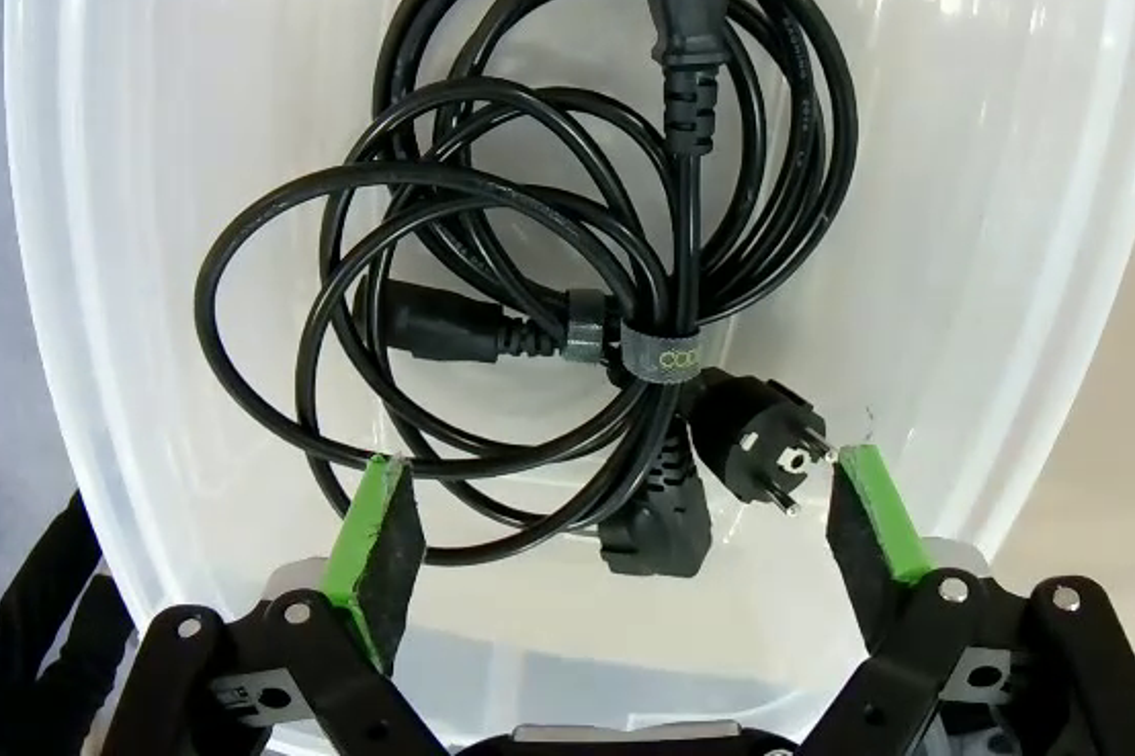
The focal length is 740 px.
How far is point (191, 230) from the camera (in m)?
0.166
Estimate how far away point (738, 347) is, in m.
0.256
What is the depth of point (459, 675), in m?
0.337
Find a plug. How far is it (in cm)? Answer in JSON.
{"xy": [757, 433], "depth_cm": 21.2}
